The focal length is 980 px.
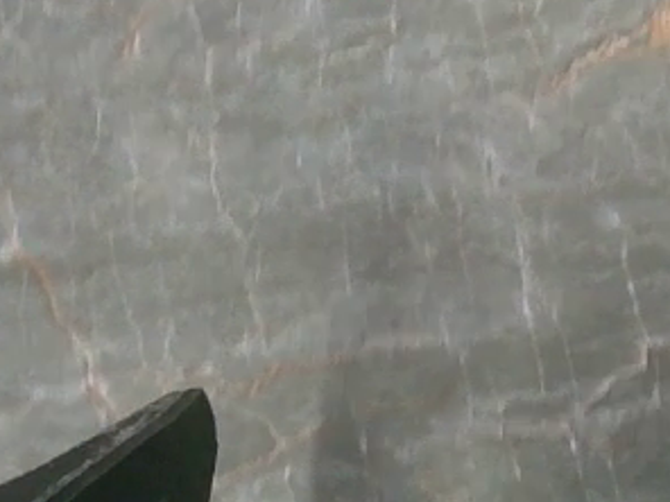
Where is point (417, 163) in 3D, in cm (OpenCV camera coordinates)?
(1.8, -1.9, 21.2)

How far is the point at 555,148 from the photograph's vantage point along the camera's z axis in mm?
205

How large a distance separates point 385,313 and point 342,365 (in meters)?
0.014

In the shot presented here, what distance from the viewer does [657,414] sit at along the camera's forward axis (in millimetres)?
185

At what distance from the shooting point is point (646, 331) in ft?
0.622

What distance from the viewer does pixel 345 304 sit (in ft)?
0.682

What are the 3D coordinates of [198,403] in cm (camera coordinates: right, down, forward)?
(-1.9, 2.2, 14.8)

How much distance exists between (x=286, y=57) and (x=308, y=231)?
0.136ft

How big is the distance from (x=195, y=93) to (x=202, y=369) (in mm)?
63

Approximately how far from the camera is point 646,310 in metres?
0.191

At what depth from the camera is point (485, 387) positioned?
195mm

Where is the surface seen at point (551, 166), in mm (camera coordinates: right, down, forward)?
(46, -18, 204)

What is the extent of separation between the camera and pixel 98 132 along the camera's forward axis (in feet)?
0.770

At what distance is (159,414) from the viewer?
137 millimetres

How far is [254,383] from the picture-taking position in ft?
0.684

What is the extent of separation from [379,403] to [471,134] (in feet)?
0.199

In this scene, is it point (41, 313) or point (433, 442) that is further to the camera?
point (41, 313)

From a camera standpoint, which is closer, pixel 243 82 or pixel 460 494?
pixel 460 494

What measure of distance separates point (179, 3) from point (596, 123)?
0.101m
